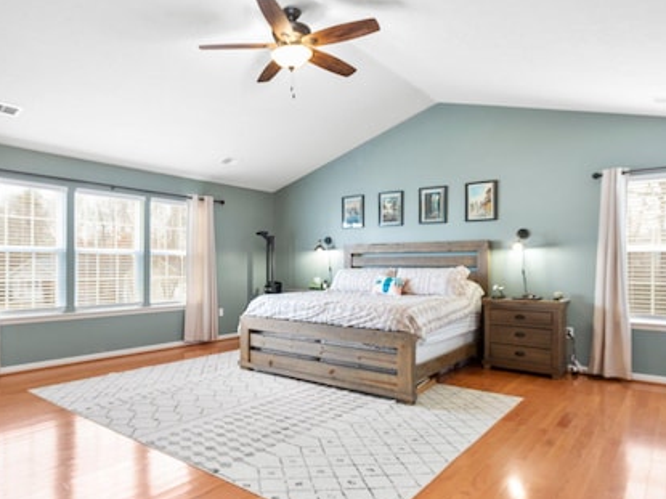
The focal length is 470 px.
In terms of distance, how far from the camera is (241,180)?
7.25 m

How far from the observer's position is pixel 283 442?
9.99 ft

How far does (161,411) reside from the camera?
3.58 meters

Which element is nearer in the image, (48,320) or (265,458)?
(265,458)

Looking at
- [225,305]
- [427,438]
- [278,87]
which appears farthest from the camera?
[225,305]

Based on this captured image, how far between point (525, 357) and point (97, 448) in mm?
4204

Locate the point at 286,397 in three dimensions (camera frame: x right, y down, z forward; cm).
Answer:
(-42, 131, 406)

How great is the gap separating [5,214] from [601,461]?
577cm

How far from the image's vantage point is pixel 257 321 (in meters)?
4.93

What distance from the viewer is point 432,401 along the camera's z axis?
4.02 metres

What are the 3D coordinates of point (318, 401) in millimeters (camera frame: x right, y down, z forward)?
(-135, 1306, 3948)

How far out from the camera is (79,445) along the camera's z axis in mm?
2910

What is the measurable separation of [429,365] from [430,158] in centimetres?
309

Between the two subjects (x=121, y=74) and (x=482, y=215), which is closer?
(x=121, y=74)

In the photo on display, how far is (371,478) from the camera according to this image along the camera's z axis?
2551 mm

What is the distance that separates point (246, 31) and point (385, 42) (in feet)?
3.90

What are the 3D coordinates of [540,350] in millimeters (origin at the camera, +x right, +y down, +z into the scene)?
(2152, 1066, 5022)

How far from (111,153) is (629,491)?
5725 mm

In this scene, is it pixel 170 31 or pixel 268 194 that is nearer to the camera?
pixel 170 31

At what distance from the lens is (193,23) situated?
142 inches

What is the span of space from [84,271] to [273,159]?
9.72ft

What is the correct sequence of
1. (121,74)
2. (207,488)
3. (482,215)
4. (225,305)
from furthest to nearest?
(225,305) > (482,215) > (121,74) > (207,488)

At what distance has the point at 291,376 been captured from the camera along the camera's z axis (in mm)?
4658
